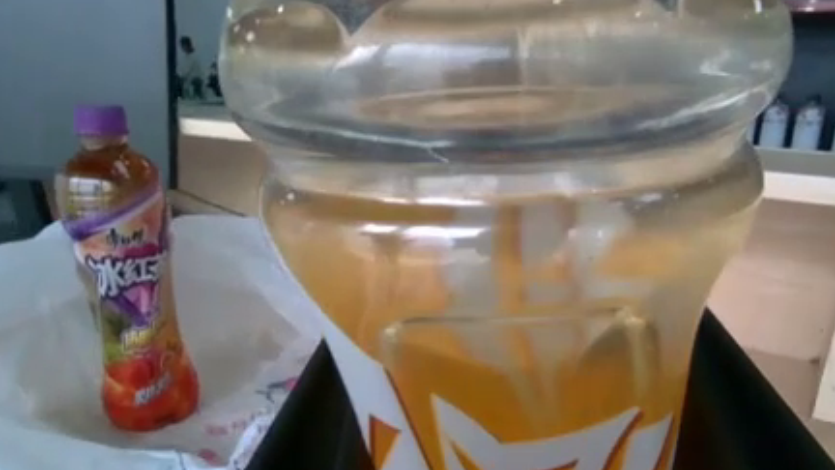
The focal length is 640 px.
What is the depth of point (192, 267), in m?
0.50
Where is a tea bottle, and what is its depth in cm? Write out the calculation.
Pixel: (126, 291)
Endpoints: (89, 107), (164, 427)
Size in the image = √((164 − 89)² + (427 − 107)²) = 329 px
Actual size ≈ 21.5 cm
Distance from the camera = focal length × actual size / size in the image = 640 × 21.5 / 329 = 41.8 cm
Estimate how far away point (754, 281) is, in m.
0.54
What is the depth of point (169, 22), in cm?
69.1
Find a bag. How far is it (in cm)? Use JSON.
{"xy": [31, 455], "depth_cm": 35.2}
